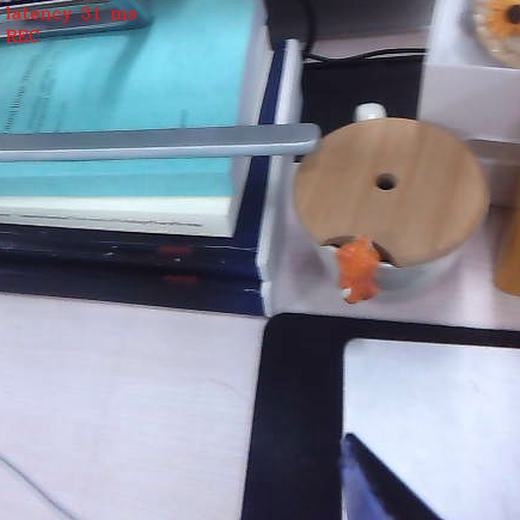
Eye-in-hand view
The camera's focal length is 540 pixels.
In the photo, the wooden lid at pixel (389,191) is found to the right of the gripper.
